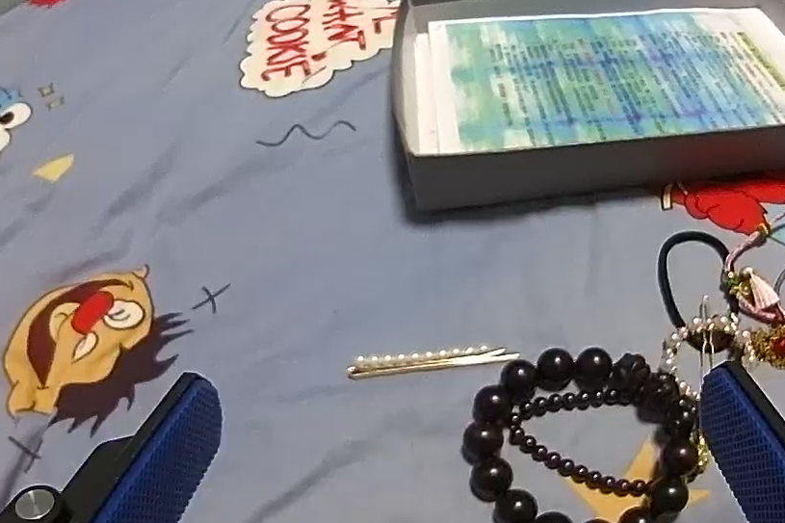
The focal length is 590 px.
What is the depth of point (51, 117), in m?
0.372
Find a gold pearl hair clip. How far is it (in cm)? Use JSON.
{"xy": [452, 357], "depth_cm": 23.7}
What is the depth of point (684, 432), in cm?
19.7
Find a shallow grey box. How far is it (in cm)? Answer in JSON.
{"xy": [473, 179], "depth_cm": 28.3}
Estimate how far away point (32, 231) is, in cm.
29.4
